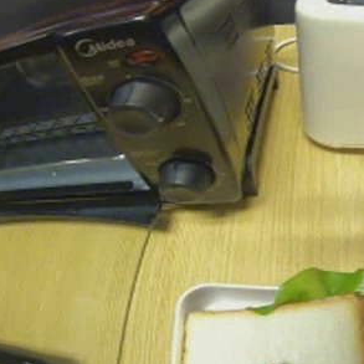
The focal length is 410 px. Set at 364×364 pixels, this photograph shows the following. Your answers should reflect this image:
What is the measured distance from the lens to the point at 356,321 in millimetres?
125

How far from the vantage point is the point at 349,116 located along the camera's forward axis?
278 millimetres

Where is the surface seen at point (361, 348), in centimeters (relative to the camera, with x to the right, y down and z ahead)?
(5.7, 6.6, 11.8)

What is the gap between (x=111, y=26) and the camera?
0.565 ft

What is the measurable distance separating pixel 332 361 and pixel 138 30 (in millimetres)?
172

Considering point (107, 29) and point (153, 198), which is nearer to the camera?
point (107, 29)

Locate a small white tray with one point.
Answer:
(205,303)

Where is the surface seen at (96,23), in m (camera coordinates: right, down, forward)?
(-0.047, -0.082, 0.175)

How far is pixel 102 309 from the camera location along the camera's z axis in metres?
0.297

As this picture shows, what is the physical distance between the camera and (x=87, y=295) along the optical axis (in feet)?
1.015

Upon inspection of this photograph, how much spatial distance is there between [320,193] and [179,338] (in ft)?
0.512

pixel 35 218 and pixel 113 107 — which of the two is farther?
pixel 35 218

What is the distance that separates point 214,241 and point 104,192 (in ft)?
0.337

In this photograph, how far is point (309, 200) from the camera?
11.27 inches

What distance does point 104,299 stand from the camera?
301mm

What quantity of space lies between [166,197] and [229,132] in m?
0.070

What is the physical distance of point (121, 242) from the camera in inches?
12.70

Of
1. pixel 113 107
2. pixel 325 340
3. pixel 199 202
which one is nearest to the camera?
pixel 325 340

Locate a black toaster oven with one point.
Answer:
[81,97]
